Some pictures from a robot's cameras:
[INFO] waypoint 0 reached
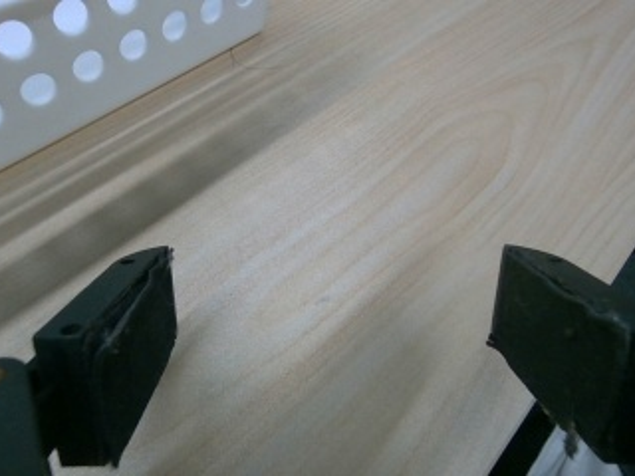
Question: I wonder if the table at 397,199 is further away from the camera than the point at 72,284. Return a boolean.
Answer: true

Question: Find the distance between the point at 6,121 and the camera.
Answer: 4.5 in

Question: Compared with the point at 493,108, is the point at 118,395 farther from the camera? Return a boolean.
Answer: false

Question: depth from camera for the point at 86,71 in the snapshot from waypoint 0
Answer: 4.8 in

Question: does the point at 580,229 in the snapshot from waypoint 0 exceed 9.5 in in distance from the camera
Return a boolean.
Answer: false

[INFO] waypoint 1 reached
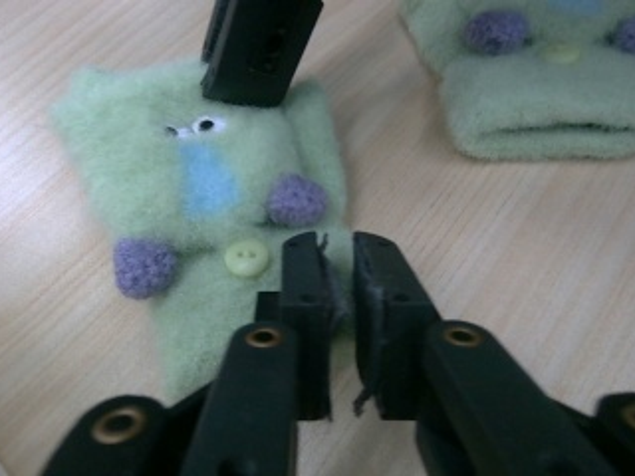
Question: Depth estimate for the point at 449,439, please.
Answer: 2.5 in

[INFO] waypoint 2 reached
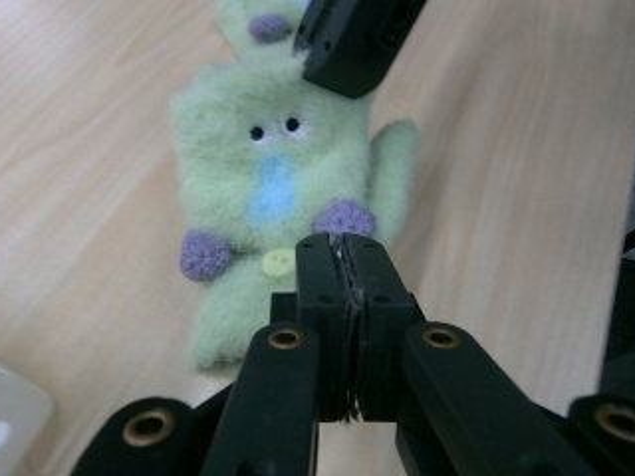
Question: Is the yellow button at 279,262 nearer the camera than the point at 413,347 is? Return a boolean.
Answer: false

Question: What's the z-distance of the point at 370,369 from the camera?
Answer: 2.9 in

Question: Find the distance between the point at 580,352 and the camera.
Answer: 5.6 in

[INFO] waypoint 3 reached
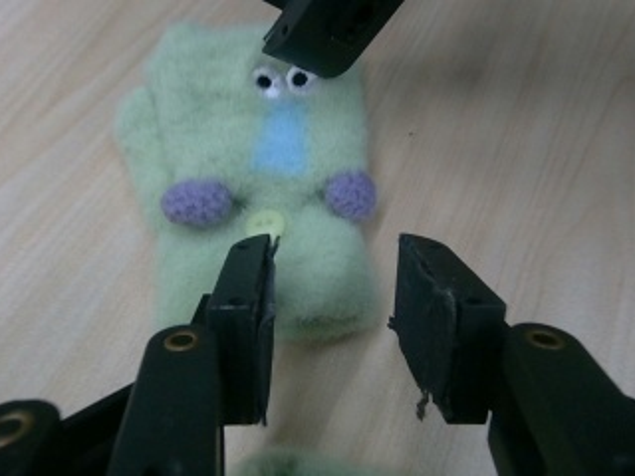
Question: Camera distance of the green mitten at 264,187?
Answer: 4.8 in

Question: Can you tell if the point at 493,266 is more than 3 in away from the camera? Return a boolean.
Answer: true

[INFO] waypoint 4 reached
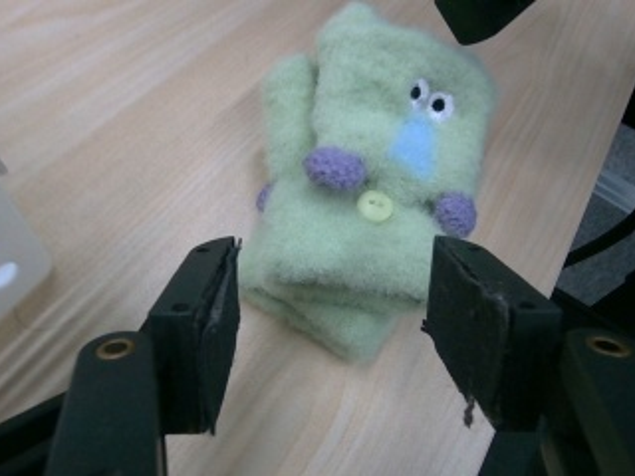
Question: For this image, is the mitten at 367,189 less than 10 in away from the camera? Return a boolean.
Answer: true

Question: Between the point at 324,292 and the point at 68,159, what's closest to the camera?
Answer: the point at 324,292

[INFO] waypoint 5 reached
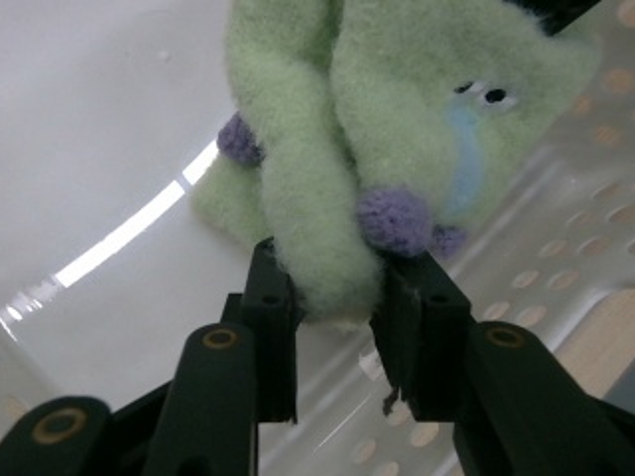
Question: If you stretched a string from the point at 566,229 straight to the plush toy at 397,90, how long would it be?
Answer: 5.0 in

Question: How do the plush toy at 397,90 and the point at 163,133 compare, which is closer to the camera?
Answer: the plush toy at 397,90

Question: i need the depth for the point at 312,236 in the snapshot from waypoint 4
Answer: 5.0 in

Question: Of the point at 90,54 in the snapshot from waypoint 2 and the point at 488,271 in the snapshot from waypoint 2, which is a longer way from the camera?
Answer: the point at 90,54 in the snapshot from waypoint 2

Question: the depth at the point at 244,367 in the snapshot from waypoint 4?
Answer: 5.6 in

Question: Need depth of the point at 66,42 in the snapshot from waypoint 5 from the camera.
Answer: 5.6 in

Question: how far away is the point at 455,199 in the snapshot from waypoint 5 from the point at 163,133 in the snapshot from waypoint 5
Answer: 4.1 in

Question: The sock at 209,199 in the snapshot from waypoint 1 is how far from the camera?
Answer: 4.6 in

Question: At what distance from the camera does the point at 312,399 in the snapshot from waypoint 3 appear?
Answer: 4.6 in

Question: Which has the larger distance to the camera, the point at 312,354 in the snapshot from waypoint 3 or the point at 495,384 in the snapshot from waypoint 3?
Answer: the point at 312,354 in the snapshot from waypoint 3

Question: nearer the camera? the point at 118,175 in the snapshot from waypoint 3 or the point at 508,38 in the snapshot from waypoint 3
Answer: the point at 118,175 in the snapshot from waypoint 3

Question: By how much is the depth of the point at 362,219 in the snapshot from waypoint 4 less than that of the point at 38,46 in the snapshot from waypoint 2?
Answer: 4.6 in

